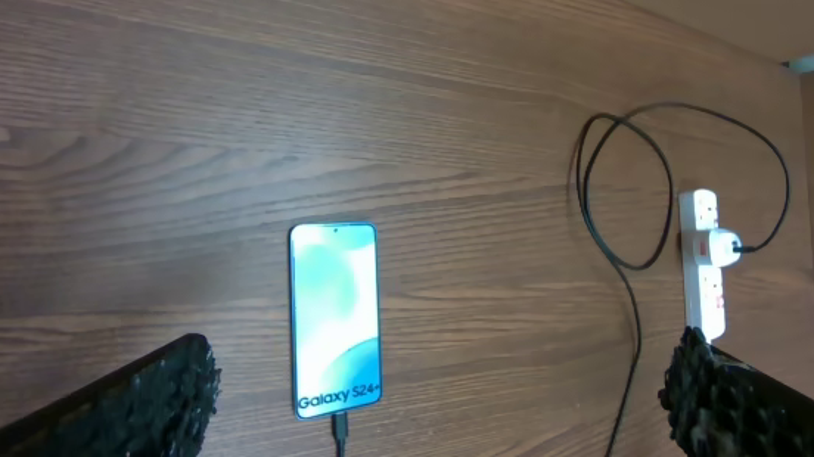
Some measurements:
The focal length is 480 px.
How far is the phone at x=332, y=248 from my fingertips? Round it.
33 cm.
